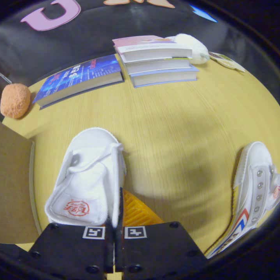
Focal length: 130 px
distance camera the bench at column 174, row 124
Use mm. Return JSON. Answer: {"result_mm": 215}
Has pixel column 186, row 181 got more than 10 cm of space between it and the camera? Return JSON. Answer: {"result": true}
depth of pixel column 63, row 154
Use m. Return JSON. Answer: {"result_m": 0.205}
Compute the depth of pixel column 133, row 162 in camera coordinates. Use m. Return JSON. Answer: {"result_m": 0.188}
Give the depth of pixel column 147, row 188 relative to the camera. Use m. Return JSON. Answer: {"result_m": 0.168}
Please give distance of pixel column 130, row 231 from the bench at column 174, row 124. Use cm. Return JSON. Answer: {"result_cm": 19.3}
